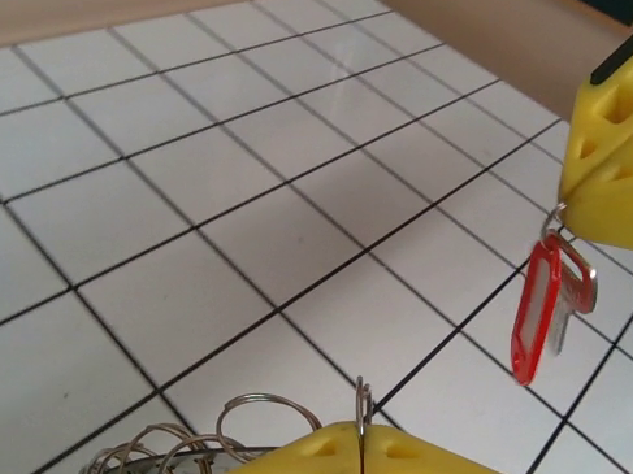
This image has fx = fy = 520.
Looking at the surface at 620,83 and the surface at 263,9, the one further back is the surface at 263,9.
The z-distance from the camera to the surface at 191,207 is 43.3 centimetres.
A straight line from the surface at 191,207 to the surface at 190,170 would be 4.5 centimetres long.
